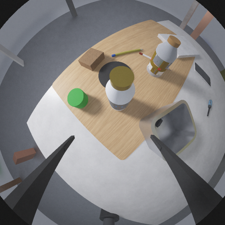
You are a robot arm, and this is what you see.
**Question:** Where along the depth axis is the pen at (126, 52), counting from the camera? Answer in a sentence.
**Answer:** It's roughly 245 millimetres from the lens.

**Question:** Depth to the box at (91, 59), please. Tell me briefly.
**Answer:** Close to 222 millimetres.

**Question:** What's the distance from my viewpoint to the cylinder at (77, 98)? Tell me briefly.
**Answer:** 205 millimetres from the camera.

